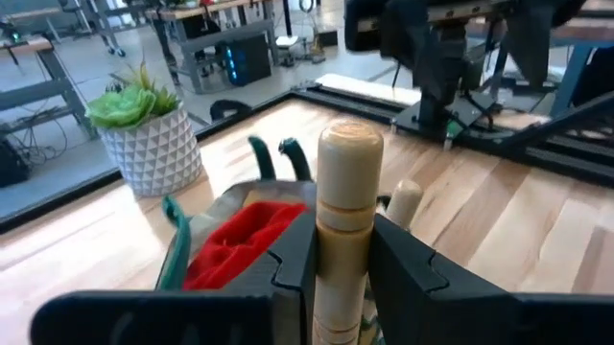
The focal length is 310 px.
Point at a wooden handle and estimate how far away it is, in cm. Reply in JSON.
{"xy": [408, 193], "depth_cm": 19.4}
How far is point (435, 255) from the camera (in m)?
0.07
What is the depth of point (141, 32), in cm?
501.9
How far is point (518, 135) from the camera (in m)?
0.47
